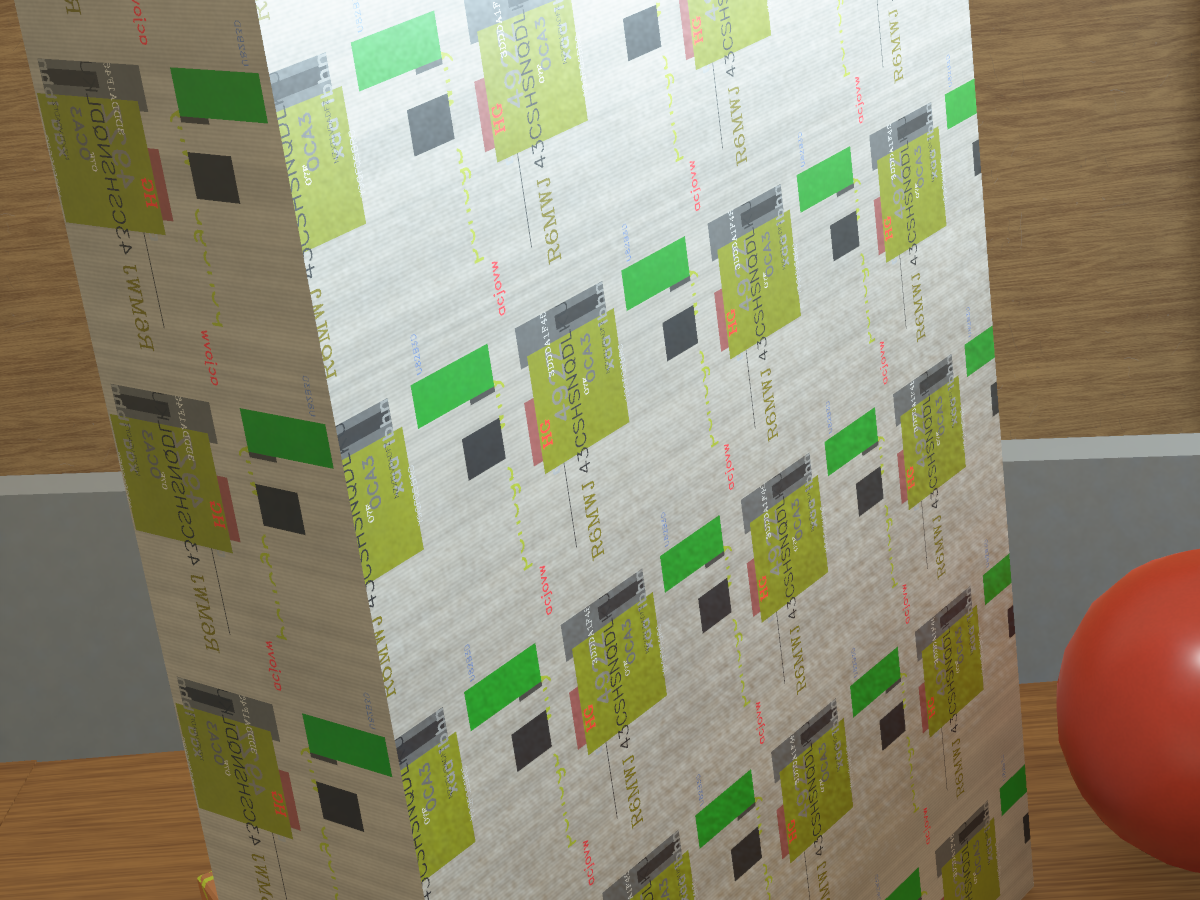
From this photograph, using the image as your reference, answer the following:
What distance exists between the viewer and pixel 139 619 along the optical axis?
1.00m

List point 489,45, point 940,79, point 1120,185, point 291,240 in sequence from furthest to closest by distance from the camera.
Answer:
point 1120,185
point 940,79
point 489,45
point 291,240

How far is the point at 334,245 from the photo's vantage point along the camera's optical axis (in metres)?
0.36

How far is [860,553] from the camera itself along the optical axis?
0.49 meters

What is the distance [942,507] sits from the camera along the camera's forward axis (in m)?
0.51

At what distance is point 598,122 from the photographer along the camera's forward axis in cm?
40.3

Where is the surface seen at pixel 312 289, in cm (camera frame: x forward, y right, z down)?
(35.6, -4.2, -2.4)

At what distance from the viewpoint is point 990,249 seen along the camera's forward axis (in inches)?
112.62

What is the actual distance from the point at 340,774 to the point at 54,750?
67.4cm

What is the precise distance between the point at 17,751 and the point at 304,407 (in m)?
0.72

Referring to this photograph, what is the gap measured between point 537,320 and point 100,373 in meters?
0.07

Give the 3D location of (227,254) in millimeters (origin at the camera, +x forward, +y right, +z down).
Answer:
(364, -56, -29)

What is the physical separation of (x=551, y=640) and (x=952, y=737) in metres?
0.15

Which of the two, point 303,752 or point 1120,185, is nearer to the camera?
point 303,752

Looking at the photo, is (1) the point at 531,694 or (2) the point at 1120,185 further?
(2) the point at 1120,185

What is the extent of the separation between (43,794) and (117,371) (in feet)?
1.04

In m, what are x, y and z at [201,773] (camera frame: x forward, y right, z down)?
(0.422, -0.070, 0.056)

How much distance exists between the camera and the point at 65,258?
2.94 m

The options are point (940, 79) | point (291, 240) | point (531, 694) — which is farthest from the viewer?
point (940, 79)

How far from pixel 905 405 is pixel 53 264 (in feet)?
8.40

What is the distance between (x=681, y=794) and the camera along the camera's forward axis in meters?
0.45

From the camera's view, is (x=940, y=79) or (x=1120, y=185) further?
(x=1120, y=185)

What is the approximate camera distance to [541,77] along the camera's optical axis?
390mm
